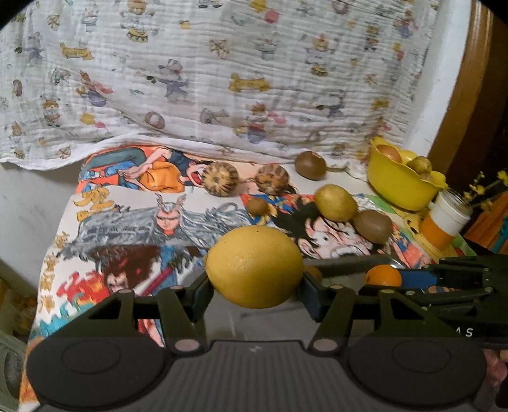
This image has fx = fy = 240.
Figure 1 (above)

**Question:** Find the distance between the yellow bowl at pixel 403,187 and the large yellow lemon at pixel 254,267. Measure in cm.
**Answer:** 41.9cm.

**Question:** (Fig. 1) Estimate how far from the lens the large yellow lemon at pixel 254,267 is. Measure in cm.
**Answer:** 12.4cm.

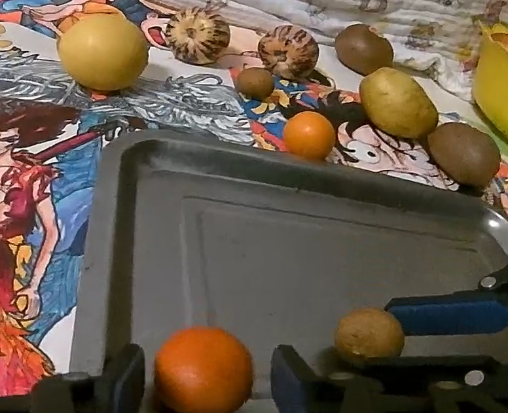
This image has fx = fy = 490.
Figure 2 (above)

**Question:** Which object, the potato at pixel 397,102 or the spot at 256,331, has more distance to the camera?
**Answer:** The potato at pixel 397,102.

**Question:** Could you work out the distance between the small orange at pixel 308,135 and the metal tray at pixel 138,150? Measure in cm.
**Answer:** 11.6cm.

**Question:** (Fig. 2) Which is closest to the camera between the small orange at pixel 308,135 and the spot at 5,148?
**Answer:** The spot at 5,148.

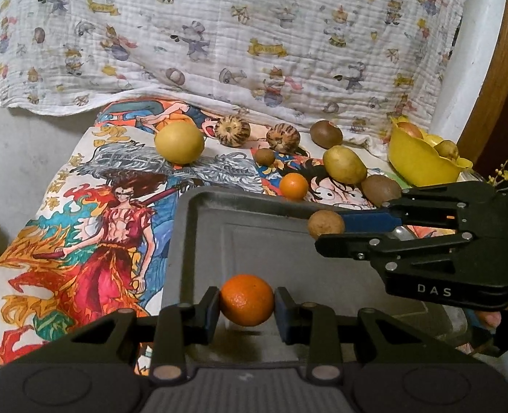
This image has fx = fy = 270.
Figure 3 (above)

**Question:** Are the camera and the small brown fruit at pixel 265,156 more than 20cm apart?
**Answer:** Yes.

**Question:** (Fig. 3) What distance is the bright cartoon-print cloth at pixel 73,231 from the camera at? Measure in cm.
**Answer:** 20.6cm.

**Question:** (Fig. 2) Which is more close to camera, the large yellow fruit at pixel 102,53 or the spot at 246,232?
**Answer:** The spot at 246,232.

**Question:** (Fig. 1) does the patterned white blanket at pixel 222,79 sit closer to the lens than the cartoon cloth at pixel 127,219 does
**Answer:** No.

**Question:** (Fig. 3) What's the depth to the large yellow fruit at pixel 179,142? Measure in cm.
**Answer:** 31.6cm.

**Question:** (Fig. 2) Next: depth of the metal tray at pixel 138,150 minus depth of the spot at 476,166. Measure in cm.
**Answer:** -10.5cm.

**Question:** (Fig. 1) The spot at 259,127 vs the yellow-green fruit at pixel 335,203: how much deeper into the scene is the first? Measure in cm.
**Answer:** 6.5cm.

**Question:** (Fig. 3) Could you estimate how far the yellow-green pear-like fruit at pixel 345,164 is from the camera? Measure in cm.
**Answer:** 38.2cm.

